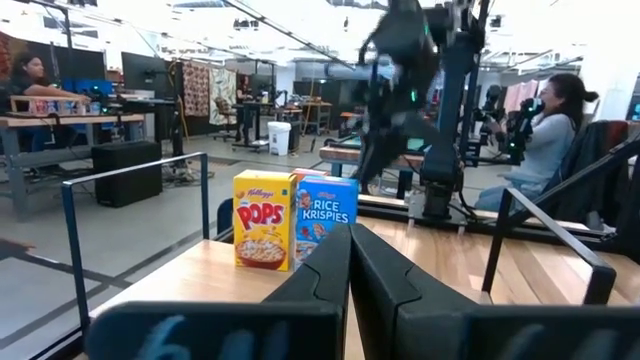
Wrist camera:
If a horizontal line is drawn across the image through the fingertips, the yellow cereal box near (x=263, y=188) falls above it.
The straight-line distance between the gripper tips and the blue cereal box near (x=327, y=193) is 10.7 inches.
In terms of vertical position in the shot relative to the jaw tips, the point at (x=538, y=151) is further up.
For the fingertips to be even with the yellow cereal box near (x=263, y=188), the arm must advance 10.6 inches.
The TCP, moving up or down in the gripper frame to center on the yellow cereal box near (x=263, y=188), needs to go 3.3 inches down.
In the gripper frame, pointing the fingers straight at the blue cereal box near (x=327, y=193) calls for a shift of 0.2 inches left and 3.4 inches down.
